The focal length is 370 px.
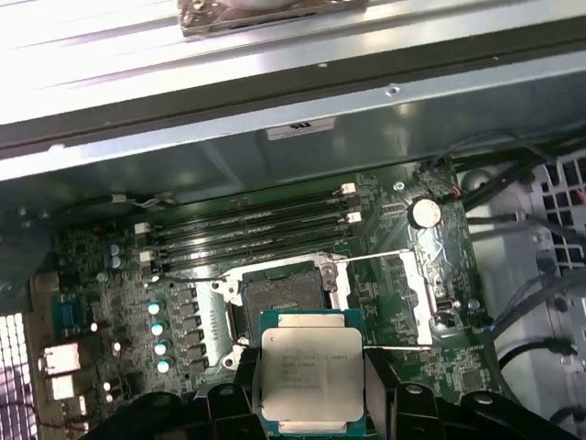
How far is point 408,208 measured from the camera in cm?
26.7

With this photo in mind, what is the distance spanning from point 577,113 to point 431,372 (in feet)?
0.641

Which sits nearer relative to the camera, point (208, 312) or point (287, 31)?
point (208, 312)

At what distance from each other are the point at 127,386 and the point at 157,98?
22.0 centimetres

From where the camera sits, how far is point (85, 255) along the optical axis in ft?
0.883

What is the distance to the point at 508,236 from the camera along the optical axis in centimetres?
27.9

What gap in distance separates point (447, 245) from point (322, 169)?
0.354 feet

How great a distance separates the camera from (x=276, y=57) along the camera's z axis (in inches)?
11.77

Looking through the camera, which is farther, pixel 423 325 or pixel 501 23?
pixel 501 23

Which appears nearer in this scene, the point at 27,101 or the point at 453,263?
the point at 453,263

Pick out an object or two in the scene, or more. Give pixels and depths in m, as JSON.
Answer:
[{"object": "cpu cover", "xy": [421, 308], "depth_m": 0.217}, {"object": "green motherboard", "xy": [128, 302], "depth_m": 0.266}]

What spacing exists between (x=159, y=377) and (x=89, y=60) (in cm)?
26.1

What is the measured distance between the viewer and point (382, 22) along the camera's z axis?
0.298 meters

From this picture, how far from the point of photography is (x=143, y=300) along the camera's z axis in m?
0.266

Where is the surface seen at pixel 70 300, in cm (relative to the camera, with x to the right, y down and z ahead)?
(-16.0, 5.5, 26.3)

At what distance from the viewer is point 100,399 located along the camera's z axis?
258 mm

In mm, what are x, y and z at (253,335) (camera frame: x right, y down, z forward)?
(-27, 80, 259)

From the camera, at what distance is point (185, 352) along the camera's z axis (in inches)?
10.31
